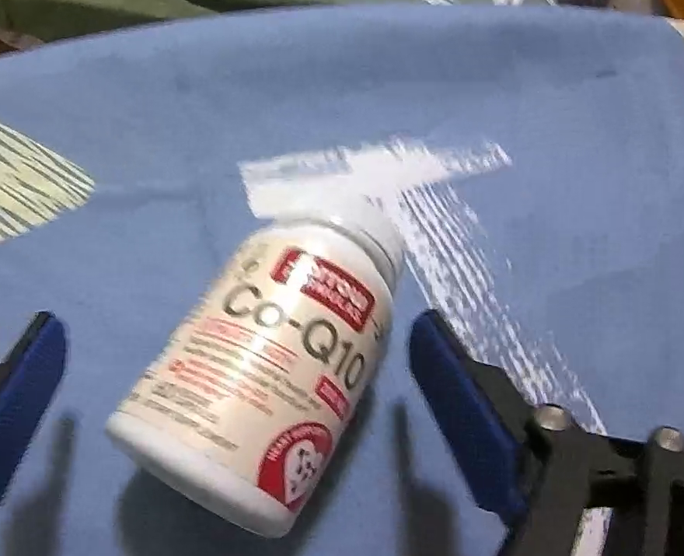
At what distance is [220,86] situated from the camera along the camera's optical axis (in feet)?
0.624

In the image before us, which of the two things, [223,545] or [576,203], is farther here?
[576,203]

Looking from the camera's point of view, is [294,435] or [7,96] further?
[7,96]

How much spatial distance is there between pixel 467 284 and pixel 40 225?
0.511 feet

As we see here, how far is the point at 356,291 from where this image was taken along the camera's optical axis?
0.352ft

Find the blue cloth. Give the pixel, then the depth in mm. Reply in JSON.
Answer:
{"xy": [508, 87], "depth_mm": 226}

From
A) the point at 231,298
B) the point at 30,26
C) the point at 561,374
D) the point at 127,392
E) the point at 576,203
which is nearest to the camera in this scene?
the point at 231,298

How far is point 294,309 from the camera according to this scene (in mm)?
100

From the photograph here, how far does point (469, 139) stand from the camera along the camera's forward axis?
0.204 meters

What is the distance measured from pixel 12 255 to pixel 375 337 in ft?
0.427

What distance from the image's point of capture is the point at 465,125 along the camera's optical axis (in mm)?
209

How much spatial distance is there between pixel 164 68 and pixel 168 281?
10.4cm

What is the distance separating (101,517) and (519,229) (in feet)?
0.566

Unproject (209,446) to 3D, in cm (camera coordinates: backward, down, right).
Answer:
(-8.1, 3.1, -2.2)

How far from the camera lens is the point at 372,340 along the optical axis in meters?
0.109

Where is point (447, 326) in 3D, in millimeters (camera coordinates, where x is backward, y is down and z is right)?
(-108, 11, 24)

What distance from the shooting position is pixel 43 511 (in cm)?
10.4

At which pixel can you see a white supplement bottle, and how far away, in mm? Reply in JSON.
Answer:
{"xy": [263, 379], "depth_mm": 91}

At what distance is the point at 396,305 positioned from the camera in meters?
0.157
